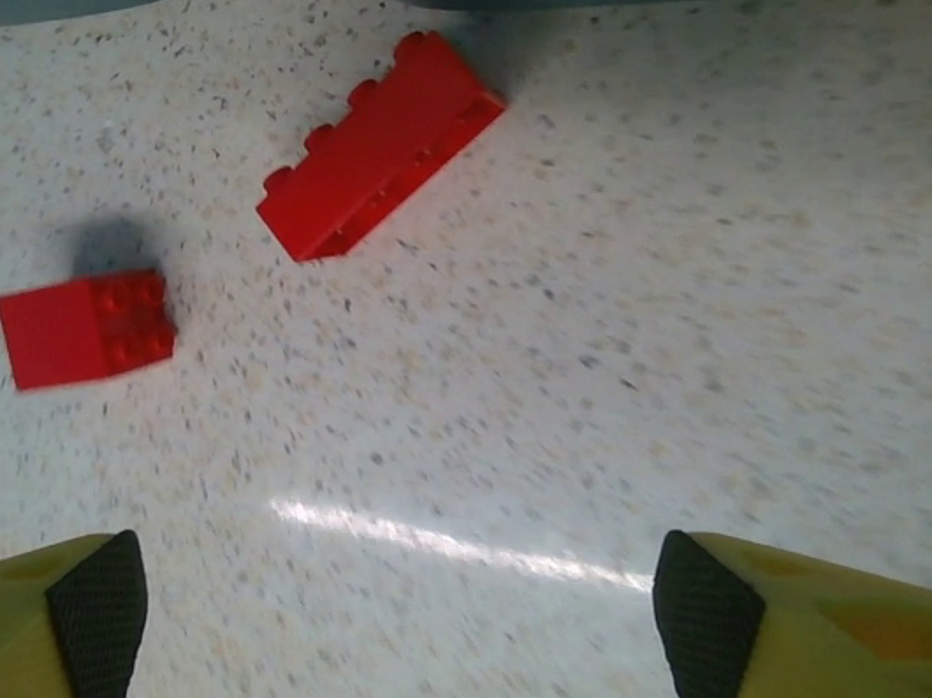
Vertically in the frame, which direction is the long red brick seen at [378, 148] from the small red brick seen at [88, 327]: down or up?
up
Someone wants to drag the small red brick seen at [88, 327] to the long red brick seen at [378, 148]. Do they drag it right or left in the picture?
right
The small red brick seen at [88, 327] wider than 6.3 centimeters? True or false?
false
